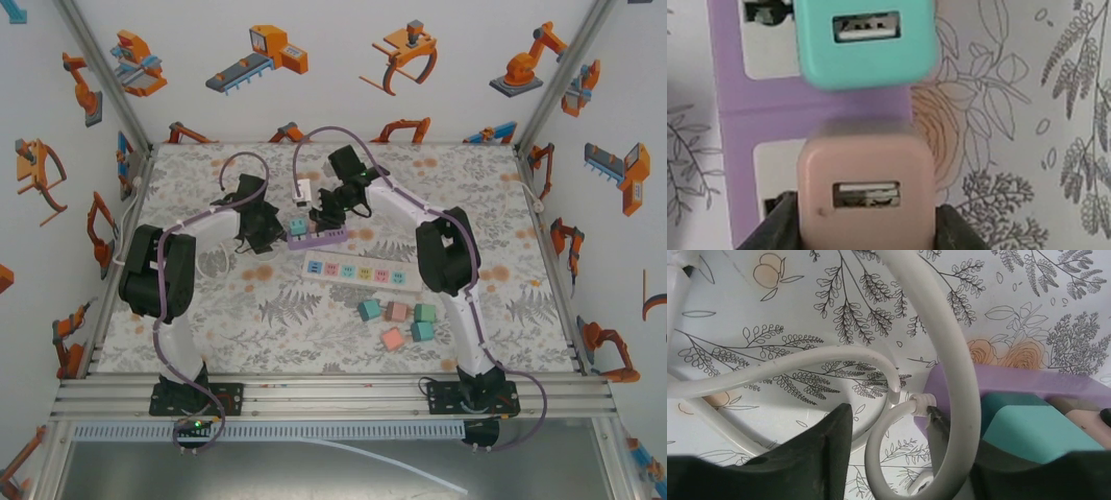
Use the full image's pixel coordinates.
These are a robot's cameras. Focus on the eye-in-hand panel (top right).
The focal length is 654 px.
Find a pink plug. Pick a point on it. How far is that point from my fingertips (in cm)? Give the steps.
Where the fingertips would meet: pixel (871, 217), depth: about 14.9 cm
Pink plug: pixel (867, 217), depth: about 12.1 cm
Forward = object depth - fingertip depth = 12.1 - 14.9 = -2.8 cm
Right of the fingertips: about 0.0 cm
Down from the fingertips: about -0.3 cm
Total distance = sqrt(forward^2 + right^2 + down^2) = sqrt((-2.8)^2 + 0.0^2 + (-0.3)^2) = 2.8 cm
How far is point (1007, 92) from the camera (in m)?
0.202
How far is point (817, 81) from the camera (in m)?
0.119
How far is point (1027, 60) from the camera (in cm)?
20.3
